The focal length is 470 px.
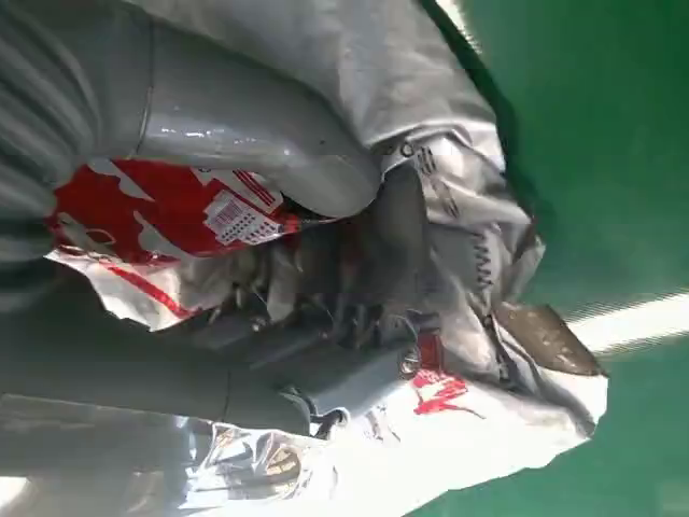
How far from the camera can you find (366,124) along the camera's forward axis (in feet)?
0.398

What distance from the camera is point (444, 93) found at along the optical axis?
121 millimetres

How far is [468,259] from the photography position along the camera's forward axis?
0.133m

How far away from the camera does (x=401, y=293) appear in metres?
0.125

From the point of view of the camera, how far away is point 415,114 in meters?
0.121

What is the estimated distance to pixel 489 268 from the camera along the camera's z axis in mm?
132
